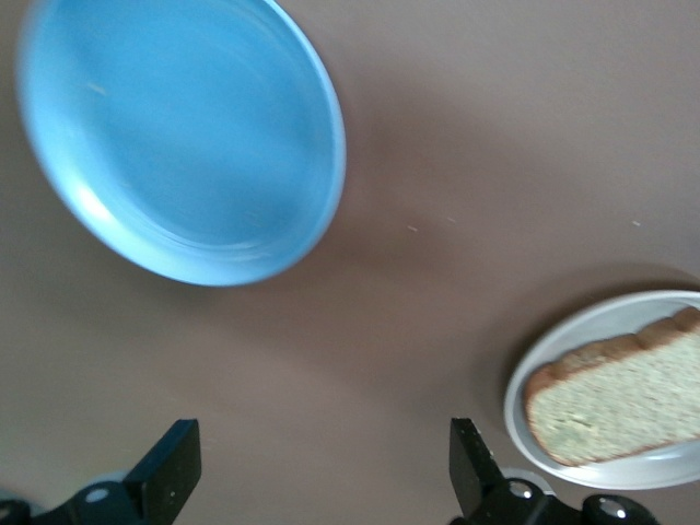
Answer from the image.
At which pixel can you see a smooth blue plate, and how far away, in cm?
(x=179, y=137), 27.7 cm
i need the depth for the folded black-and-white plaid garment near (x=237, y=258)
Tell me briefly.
This photo doesn't show any folded black-and-white plaid garment.
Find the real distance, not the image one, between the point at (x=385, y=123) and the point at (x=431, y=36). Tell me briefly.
Roughly 5.4 cm.
